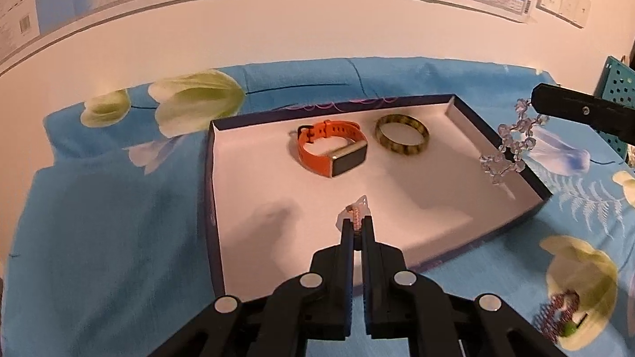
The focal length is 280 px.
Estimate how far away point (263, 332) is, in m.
0.056
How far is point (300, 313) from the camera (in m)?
0.065
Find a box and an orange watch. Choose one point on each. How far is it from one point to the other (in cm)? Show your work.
Box: at (435, 203), depth ≈ 24.1 cm
Orange watch: at (335, 162), depth ≈ 23.5 cm
Gap in the image plane ≈ 9.7 cm
Depth gap = 24.1 - 23.5 = 0.6 cm
Total distance = sqrt(gap in the image plane^2 + depth gap^2) = sqrt(9.7^2 + 0.6^2) = 9.7 cm
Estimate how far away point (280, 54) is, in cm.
31.8
